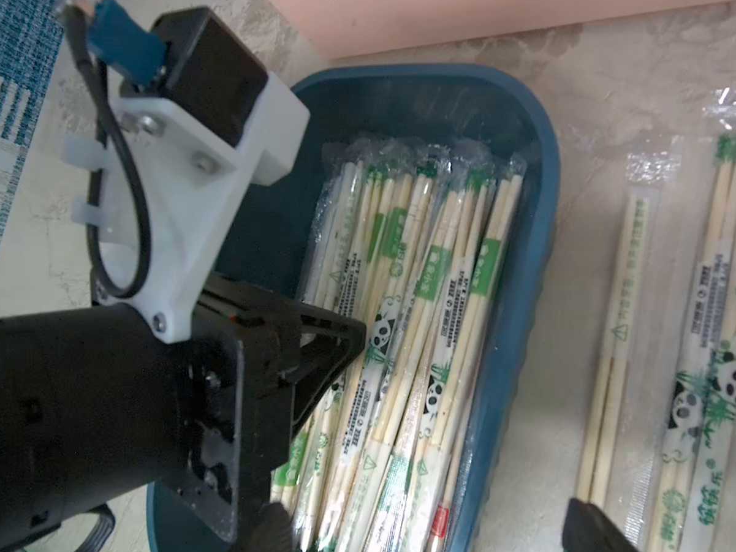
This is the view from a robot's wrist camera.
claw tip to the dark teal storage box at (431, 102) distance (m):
0.168
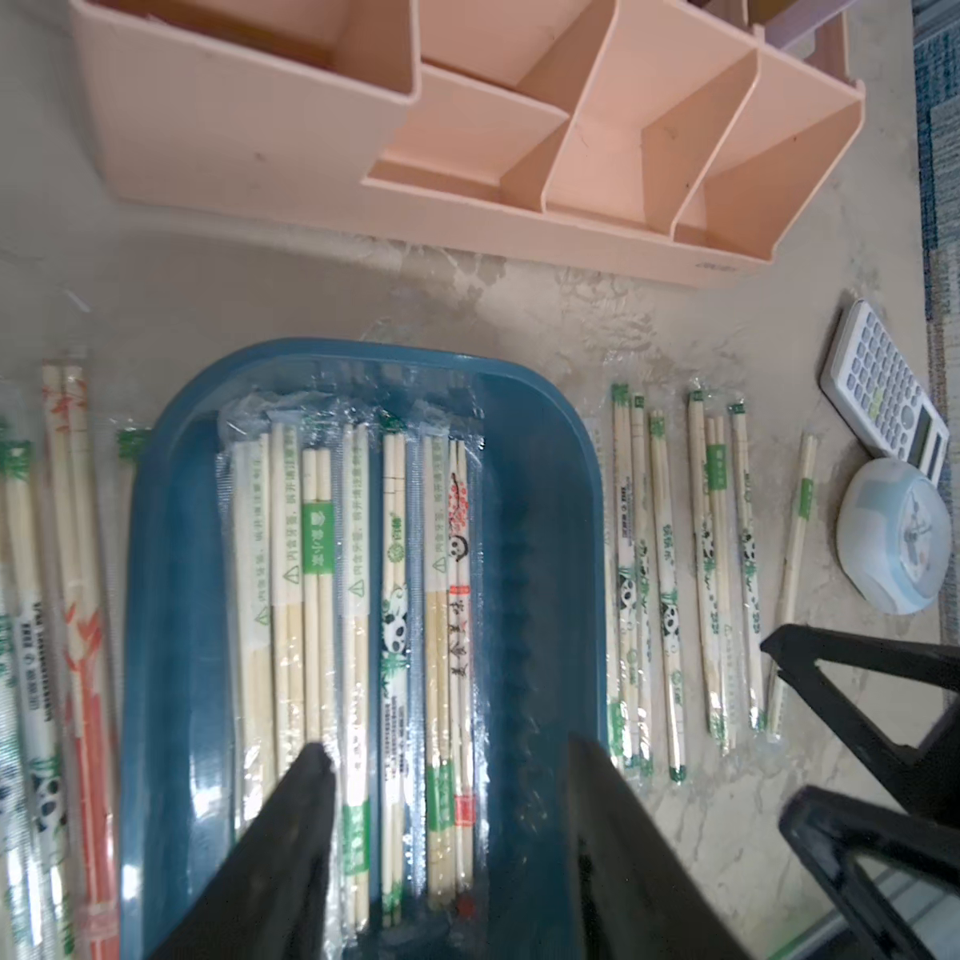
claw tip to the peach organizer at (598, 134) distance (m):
0.264
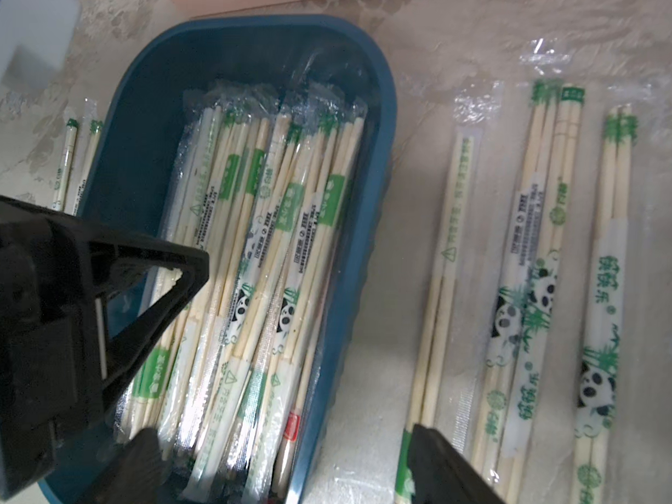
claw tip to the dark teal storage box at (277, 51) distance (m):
0.176
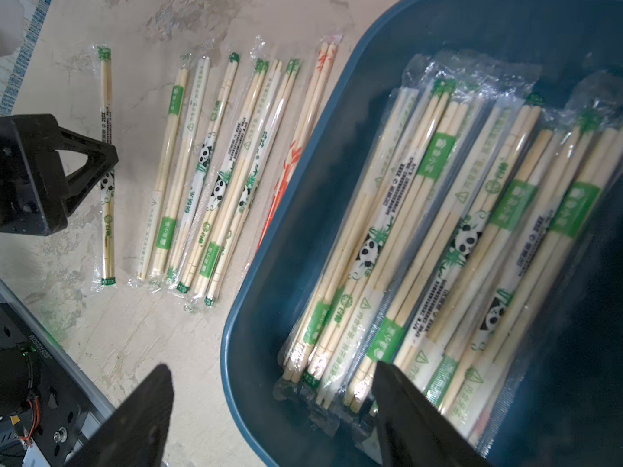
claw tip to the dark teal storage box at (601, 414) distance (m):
0.143
